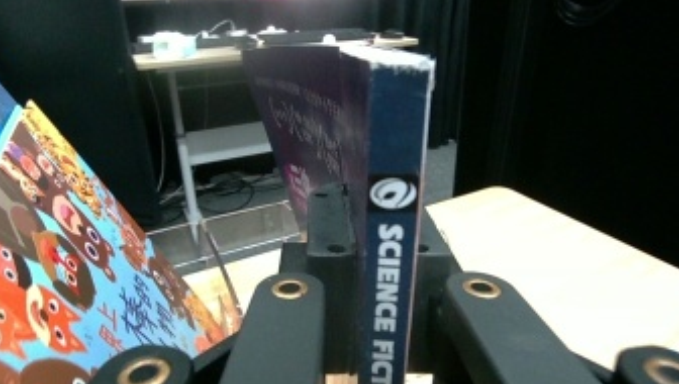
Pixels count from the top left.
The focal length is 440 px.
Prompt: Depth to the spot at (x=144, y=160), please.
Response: 151.9 cm

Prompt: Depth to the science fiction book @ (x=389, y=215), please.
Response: 6.3 cm

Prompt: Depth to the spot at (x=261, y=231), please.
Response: 41.4 cm

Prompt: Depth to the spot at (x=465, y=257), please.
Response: 55.7 cm

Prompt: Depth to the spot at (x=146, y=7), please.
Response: 162.1 cm

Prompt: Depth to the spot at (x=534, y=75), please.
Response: 153.6 cm

